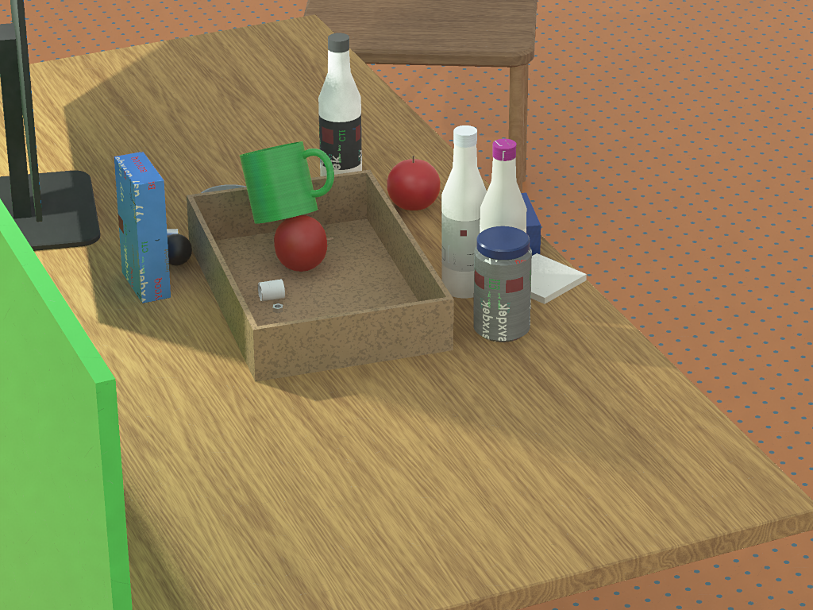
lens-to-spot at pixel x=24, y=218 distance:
348 cm
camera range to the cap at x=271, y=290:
327 cm
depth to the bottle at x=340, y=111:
349 cm
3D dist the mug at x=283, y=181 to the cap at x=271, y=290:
15 cm
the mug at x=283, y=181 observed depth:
331 cm
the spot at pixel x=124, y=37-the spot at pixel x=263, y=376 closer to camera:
The spot at pixel x=263, y=376
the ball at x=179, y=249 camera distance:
335 cm
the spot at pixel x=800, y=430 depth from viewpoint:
430 cm
